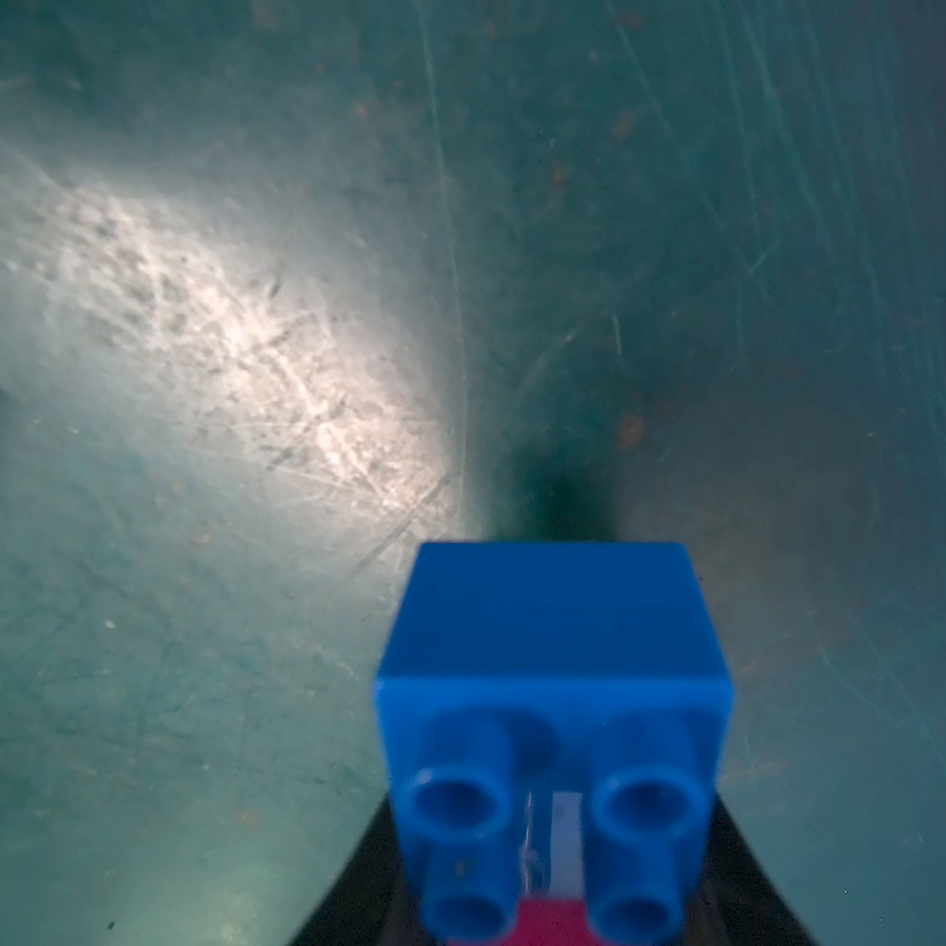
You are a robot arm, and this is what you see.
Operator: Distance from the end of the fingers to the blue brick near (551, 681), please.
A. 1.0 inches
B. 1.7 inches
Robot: B
